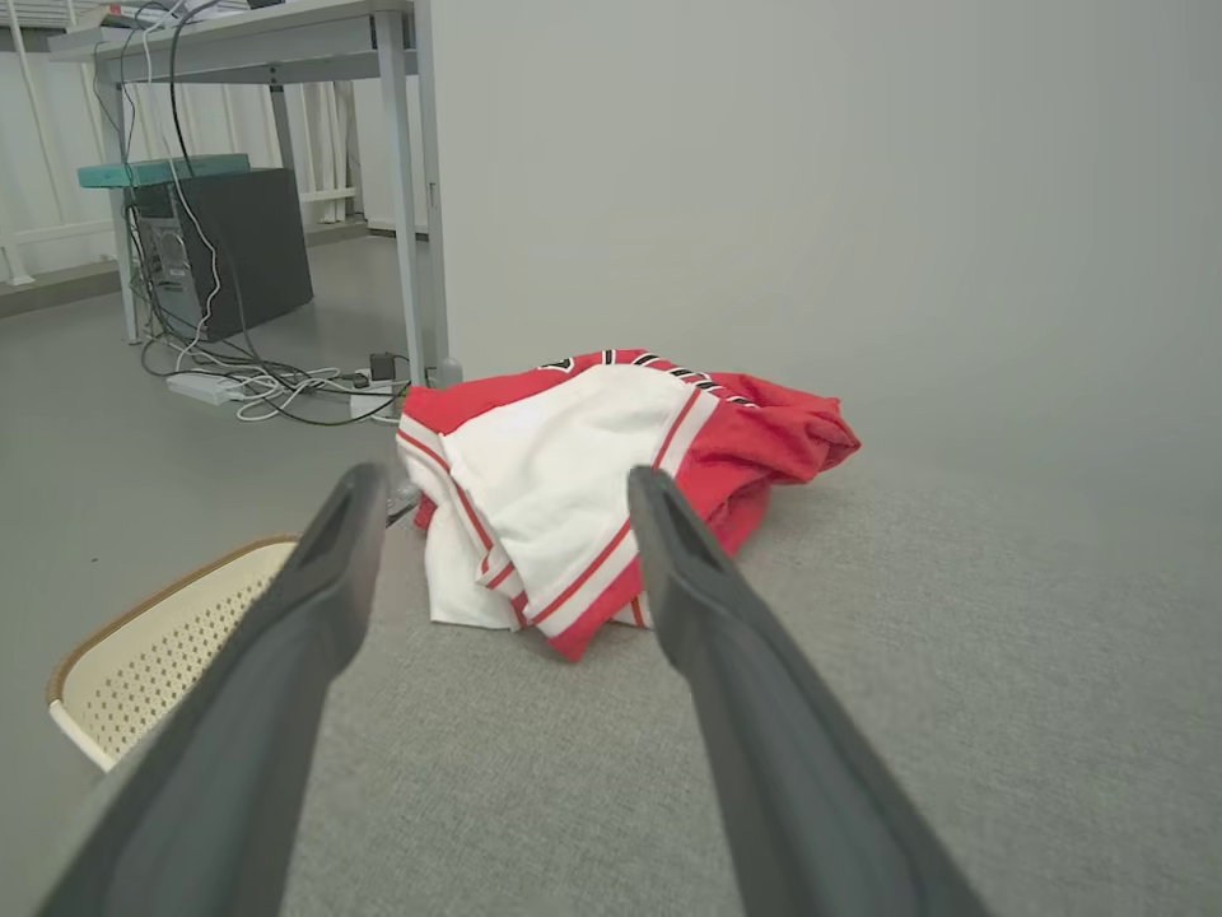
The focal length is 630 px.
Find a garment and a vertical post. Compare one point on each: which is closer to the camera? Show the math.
Garment: at (525, 443), depth ≈ 32.3 cm
Vertical post: at (383, 36), depth ≈ 92.2 cm
Compare the depths: 32.3 < 92.2
Closer: garment
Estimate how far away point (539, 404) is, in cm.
34.6
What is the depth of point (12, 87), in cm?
205.9
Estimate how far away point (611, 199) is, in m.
0.772
